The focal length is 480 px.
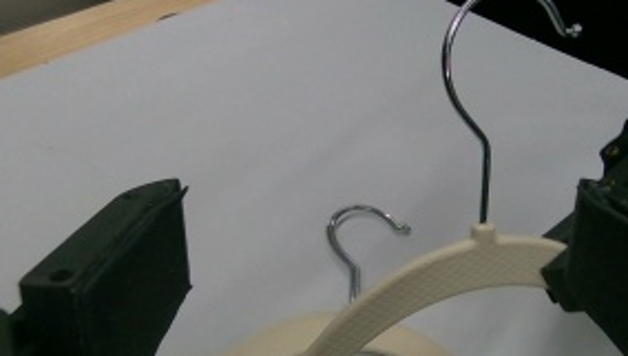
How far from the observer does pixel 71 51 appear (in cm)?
45.2

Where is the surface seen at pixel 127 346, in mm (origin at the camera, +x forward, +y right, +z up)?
(75, -29, -26)

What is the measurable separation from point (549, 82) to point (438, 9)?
0.16 meters

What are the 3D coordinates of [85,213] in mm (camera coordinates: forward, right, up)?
(302, -142, -22)

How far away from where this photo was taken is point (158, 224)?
3.28 inches

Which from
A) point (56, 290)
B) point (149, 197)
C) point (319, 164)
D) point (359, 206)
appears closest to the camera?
point (56, 290)

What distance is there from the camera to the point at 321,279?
0.933ft

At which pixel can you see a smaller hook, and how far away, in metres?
[332, 231], 0.308 metres

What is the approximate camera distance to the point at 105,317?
2.68 inches

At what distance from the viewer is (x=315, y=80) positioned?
42.3 centimetres

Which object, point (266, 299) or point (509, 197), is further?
point (509, 197)

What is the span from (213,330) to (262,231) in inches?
2.81

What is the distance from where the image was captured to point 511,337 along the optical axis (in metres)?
0.27

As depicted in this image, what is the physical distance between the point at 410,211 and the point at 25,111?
291 mm

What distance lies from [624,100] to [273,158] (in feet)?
1.13

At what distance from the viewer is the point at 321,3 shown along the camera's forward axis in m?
0.52

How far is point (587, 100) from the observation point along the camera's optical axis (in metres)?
0.44

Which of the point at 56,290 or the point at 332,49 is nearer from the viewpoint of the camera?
the point at 56,290
